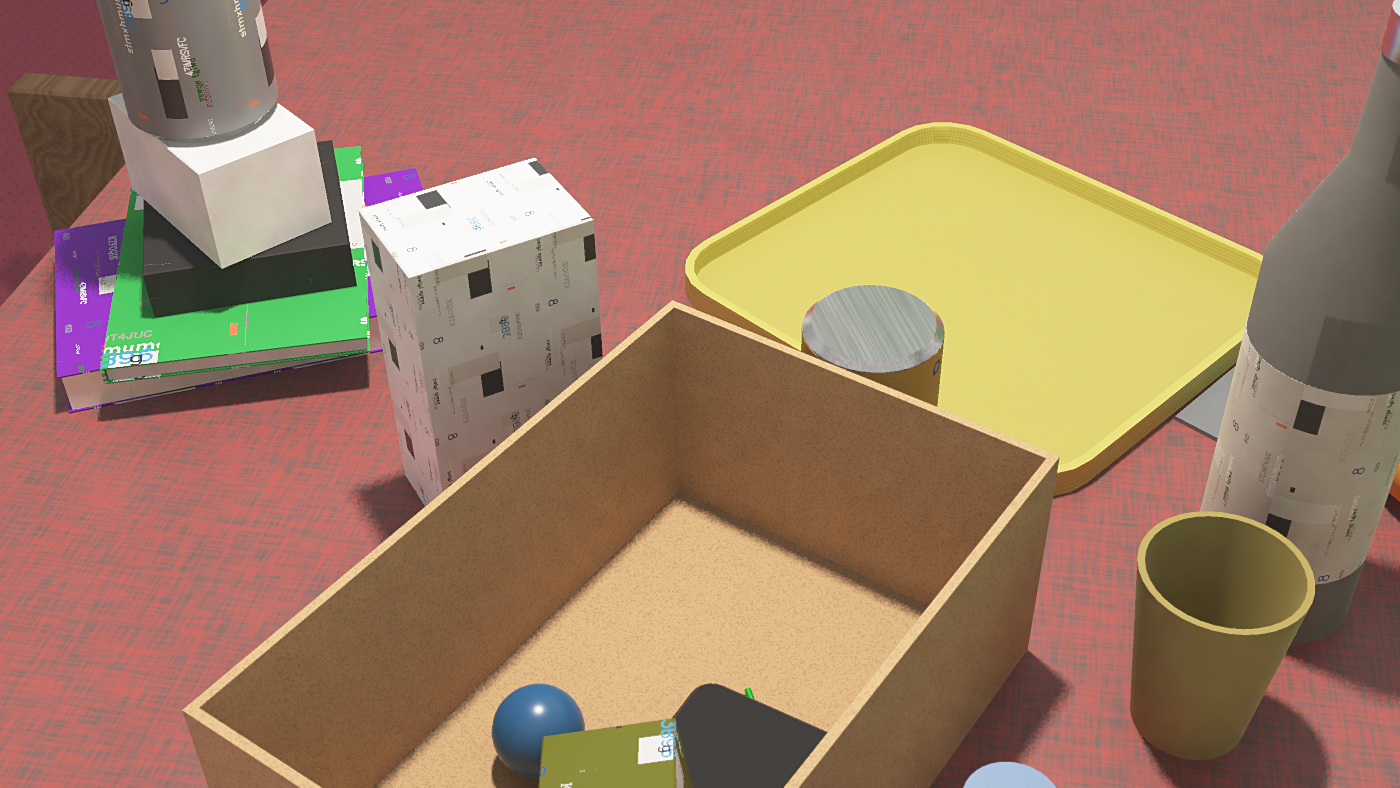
- the box at (231, 183) / the point at (370, 349) distance: 12.7 cm
- estimated depth of the box at (231, 183): 86.4 cm
- nearer the camera, the point at (321, 217) or the point at (1029, 587): the point at (1029, 587)
- the point at (693, 604) observed depth: 77.4 cm
- larger camera distance the tray at (1010, 282) or the cup at (1199, 661): the tray
